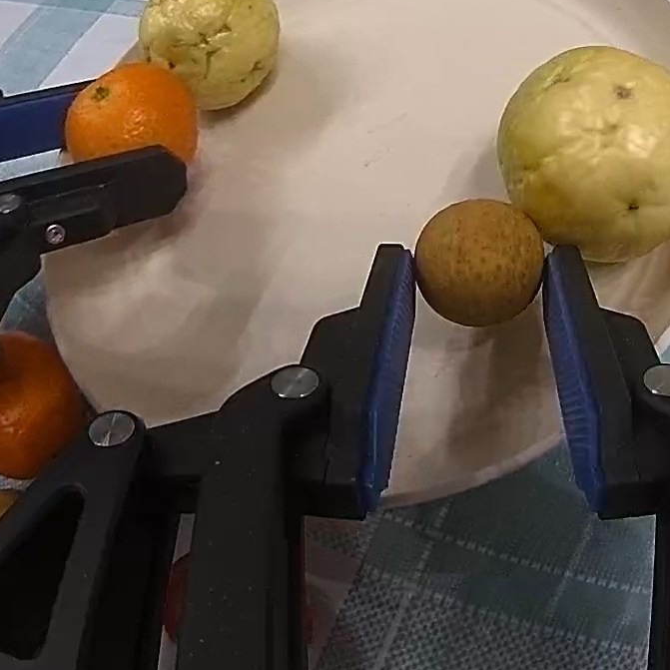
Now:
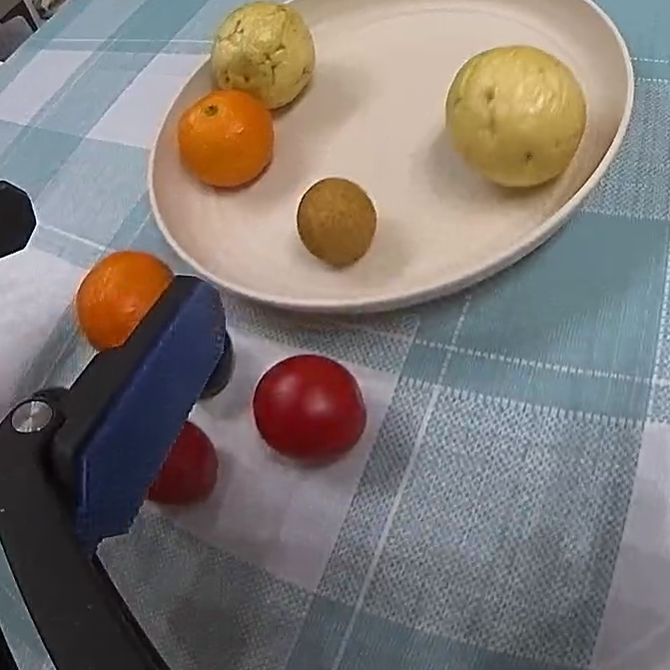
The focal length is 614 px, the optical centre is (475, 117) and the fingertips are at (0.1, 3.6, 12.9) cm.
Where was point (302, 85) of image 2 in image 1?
[254, 82]
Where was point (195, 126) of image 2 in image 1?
[82, 114]
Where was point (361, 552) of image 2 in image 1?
out of view
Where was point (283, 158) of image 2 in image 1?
[222, 182]
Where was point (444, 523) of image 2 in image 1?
out of view
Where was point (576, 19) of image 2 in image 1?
[645, 15]
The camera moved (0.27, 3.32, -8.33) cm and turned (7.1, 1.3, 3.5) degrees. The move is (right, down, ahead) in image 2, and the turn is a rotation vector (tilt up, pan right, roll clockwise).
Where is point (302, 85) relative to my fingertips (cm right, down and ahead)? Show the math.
Same point in image 1: (254, 82)
Lens distortion: small
Without the rotation = (254, 82) rotated by (-7.1, -1.3, -3.5) degrees = (238, 172)
Parallax in y = 172 - 85 = 87 px
Pixels from centre = 172 - 117 = 55 px
Depth = (focal length · move down - pixels from centre · move ahead) / parallax = (614 · 3.32 - 55 · (-8.33)) / 87 = (2038.48 - (-458.15)) / 87 = 2496.63 / 87 = 28.7 cm
Right of the camera ≈ -8.4 cm
Down from the camera ≈ -1.5 cm
Offset = (right, down, depth) - fingertips = (-8.4, -1.5, 28.7) - (0.1, 3.6, 12.9) = (-8.5, -5.1, 15.8) cm
Is that point where the fingertips would close? no
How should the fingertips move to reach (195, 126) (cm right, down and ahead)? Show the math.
Same point in image 1: (82, 114)
Lens distortion: large, but it mostly cancels out here
Without the rotation = (82, 114) rotated by (-7.1, -1.3, -3.5) degrees = (61, 216)
Parallax in x = 61 - 195 = -134 px
Pixels from centre = 61 - 475 = -414 px
Depth = (focal length · move right - pixels from centre · move ahead) / parallax = (614 · 0.27 - (-414) · (-8.33)) / (-134) = (165.78 - 3448.62) / (-134) = -3282.84 / (-134) = 24.5 cm
Right of the camera ≈ -12.1 cm
Down from the camera ≈ 0.4 cm
Offset = (right, down, depth) - fingertips = (-12.1, 0.4, 24.5) - (0.1, 3.6, 12.9) = (-12.2, -3.2, 11.6) cm
Is that point where the fingertips would close? no
